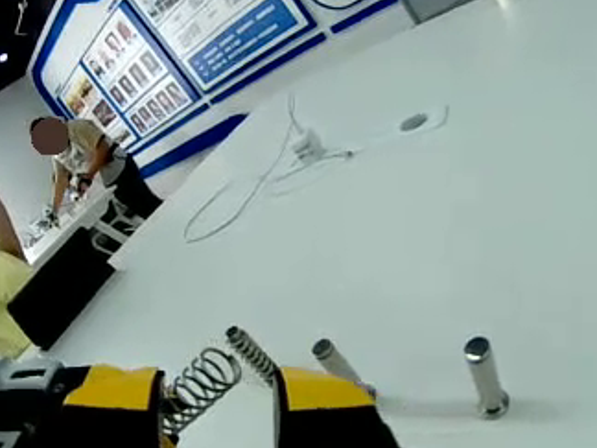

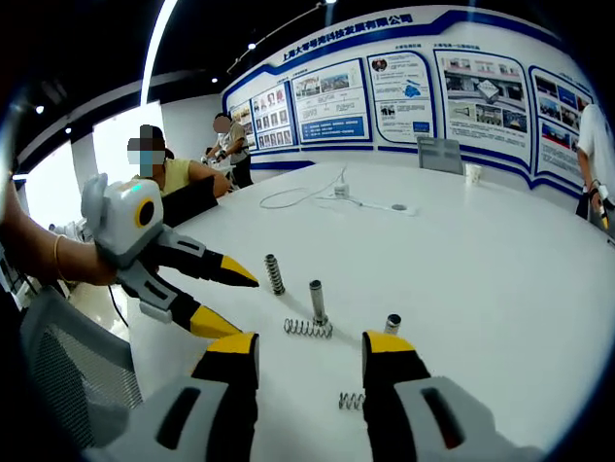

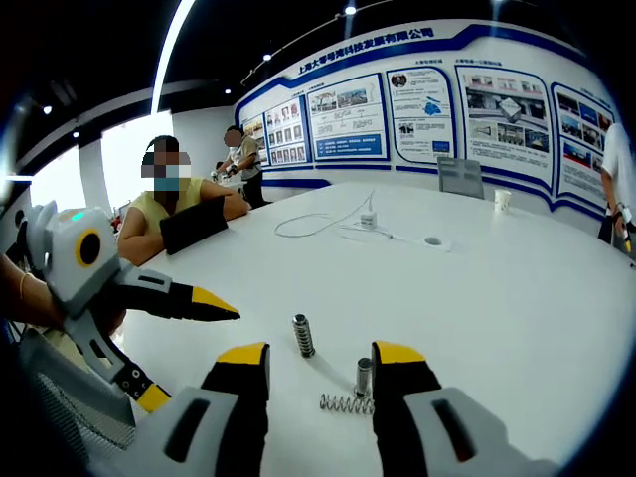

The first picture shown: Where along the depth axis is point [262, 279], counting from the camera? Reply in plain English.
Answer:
The depth is 15.6 in.
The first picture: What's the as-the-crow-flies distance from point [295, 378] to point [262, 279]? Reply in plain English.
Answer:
That's roughly 11.8 in.
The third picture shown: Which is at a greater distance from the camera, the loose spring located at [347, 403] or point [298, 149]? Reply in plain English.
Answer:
Probably point [298, 149].
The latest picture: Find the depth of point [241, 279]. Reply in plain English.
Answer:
14.4 in from the camera.
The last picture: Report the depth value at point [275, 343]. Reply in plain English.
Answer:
I'd say 9.0 in.
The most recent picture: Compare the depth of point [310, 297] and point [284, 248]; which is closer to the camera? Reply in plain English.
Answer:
That would be point [310, 297].
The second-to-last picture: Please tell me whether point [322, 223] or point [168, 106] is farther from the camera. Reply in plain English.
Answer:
Point [168, 106] is the more distant one.
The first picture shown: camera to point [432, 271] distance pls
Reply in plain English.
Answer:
Looks like 10.7 in.
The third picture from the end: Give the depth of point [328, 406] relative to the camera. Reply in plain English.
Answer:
Depth: 3.5 in.
